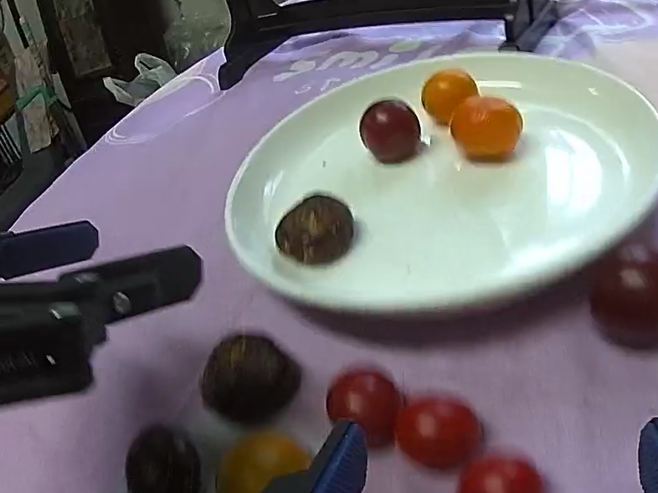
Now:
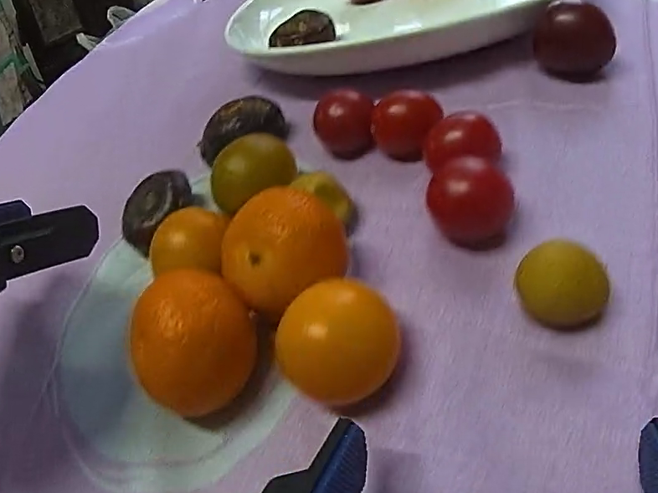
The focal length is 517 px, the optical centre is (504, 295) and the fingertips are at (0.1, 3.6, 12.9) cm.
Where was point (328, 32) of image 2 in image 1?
[345, 233]
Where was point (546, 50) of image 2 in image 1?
[606, 318]
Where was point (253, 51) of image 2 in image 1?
[253, 261]
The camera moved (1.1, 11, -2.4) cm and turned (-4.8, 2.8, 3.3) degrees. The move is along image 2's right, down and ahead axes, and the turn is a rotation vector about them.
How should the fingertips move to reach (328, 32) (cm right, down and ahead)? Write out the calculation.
In image 1: (345, 233)
Lens distortion: too large to triangulate
Depth ≈ 26.9 cm
Right of the camera ≈ -10.6 cm
Down from the camera ≈ -15.8 cm
Offset = (right, down, depth) − fingertips = (-10.6, -15.8, 26.9) − (0.1, 3.6, 12.9) = (-10.7, -19.4, 14.0) cm
Between the fingers? no
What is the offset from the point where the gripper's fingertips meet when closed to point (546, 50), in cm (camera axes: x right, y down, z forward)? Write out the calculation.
In image 1: (606, 318)
Lens distortion: too large to triangulate
Depth ≈ 23.4 cm
Right of the camera ≈ 2.1 cm
Down from the camera ≈ -12.1 cm
Offset = (right, down, depth) − fingertips = (2.1, -12.1, 23.4) − (0.1, 3.6, 12.9) = (2.0, -15.7, 10.5) cm
Between the fingers? no
